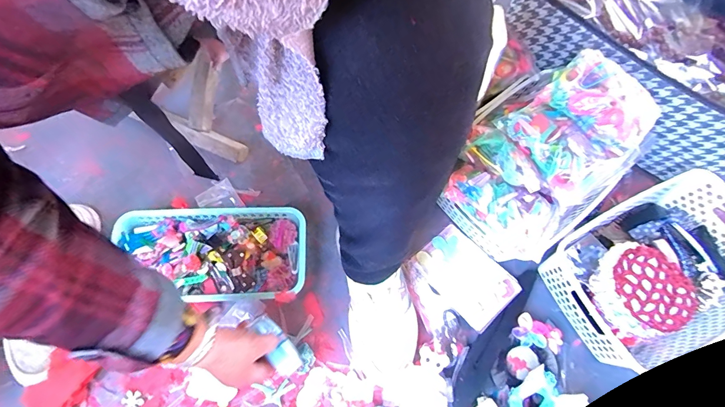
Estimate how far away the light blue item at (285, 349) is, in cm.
47.8
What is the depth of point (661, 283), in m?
0.46
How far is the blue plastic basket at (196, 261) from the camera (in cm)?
55.3
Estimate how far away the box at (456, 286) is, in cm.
57.0
